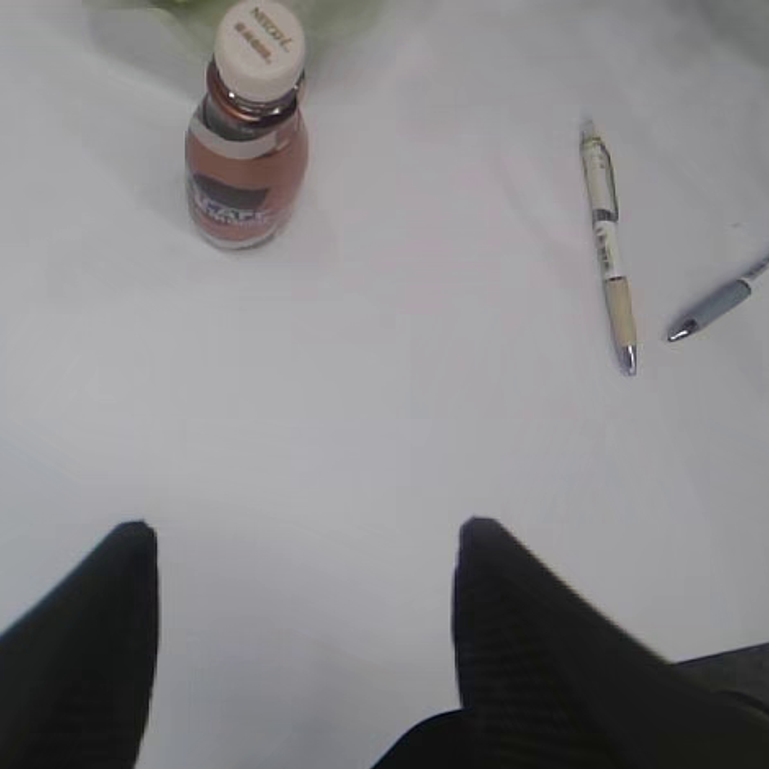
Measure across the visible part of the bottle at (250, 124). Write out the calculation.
Actual span ≈ 5.0 cm
Edges: (190, 124), (303, 124)
Apparent span = 303 − 190 = 113 px
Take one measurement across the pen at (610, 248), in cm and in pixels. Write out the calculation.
Actual span ≈ 15.2 cm
Edges: (590, 119), (631, 374)
Apparent span = √((631 − 590)² + (374 − 119)²) = 258 px
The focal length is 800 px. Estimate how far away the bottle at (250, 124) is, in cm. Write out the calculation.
Depth = focal length × actual span / apparent span = 800 × 5.0 / 113 = 35.4 cm
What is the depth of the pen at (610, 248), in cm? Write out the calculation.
Depth = focal length × actual span / apparent span = 800 × 15.2 / 258 = 47.1 cm
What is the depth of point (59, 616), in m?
0.09
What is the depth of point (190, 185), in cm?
38.5
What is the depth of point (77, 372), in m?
0.42
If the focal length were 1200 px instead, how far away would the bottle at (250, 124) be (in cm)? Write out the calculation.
Depth = focal length × actual span / apparent span = 1200 × 5.0 / 113 = 53.1 cm
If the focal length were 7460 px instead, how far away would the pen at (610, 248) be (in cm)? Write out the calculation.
Depth = focal length × actual span / apparent span = 7460 × 15.2 / 258 = 439.5 cm
